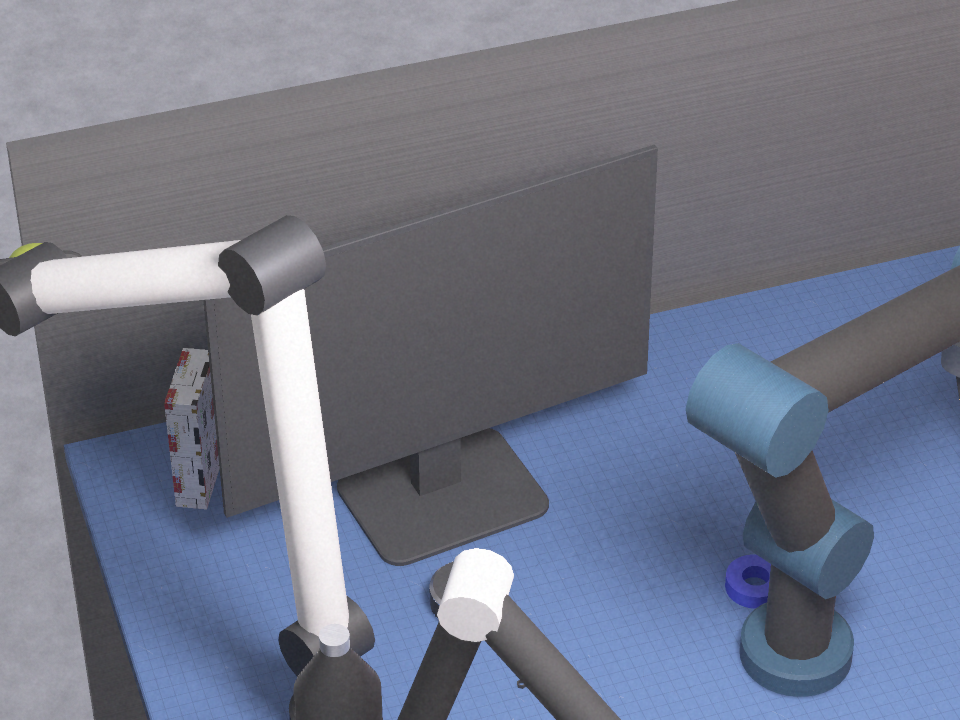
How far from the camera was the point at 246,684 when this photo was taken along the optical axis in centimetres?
297.5

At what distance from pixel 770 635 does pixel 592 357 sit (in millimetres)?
418

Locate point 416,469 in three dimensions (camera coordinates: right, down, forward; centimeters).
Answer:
(-7.6, 13.0, 316.8)

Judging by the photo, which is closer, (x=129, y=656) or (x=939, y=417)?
(x=129, y=656)

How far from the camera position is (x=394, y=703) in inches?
116.25

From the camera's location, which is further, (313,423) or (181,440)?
(181,440)

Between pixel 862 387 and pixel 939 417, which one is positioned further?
pixel 939 417

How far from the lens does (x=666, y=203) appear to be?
337.1cm

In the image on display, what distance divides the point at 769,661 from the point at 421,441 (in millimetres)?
487

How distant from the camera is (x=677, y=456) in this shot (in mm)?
3252

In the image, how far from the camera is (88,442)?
3.28 metres

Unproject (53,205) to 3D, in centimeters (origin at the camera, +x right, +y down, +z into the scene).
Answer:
(-49.2, -17.8, 306.7)

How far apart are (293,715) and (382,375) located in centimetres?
40.1

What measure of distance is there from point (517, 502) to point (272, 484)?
0.31 meters

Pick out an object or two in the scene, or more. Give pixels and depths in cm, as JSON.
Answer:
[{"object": "monitor", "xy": [452, 353], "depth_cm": 305.1}, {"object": "box", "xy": [192, 430], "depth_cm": 310.2}]

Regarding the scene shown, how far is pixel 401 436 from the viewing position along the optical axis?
3095 millimetres

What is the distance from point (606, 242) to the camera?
305.7cm

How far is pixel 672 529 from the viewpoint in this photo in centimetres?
315.7
